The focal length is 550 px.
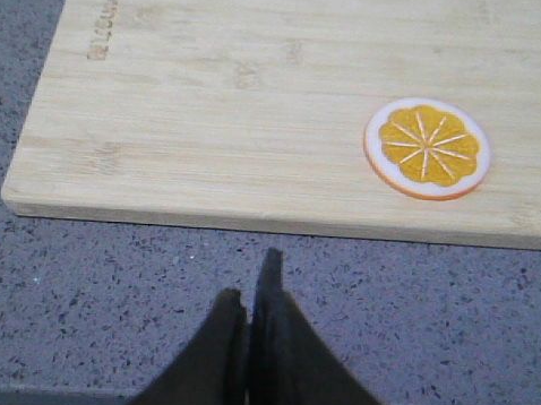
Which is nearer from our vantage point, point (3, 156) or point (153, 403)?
point (153, 403)

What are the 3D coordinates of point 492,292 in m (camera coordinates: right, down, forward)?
(0.098, 0.040, 0.247)

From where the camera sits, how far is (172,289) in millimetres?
244

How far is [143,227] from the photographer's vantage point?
259 mm

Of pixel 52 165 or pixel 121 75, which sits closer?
pixel 52 165

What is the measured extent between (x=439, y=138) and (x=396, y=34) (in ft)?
0.243

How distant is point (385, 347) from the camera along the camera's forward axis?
0.764ft

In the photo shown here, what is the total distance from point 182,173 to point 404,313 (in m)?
0.117

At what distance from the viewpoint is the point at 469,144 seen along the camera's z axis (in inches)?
10.38

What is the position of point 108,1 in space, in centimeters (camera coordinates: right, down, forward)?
(-9.1, -11.2, 31.1)

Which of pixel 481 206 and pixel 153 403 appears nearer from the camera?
pixel 153 403

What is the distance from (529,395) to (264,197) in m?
0.135

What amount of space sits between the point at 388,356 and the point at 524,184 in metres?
0.102

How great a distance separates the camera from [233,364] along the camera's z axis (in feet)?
0.316

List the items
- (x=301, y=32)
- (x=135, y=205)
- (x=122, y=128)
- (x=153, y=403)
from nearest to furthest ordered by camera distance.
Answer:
(x=153, y=403)
(x=135, y=205)
(x=122, y=128)
(x=301, y=32)

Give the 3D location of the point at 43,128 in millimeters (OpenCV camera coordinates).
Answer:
(-109, -36, 265)

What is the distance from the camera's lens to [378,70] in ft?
0.956

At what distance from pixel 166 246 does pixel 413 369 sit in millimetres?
119

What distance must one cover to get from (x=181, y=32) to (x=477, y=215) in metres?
0.179

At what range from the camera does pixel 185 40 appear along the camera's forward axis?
299 mm

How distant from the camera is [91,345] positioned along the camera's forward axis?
230mm

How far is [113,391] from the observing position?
22.0 centimetres

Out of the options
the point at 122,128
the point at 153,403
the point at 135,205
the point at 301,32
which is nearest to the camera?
the point at 153,403
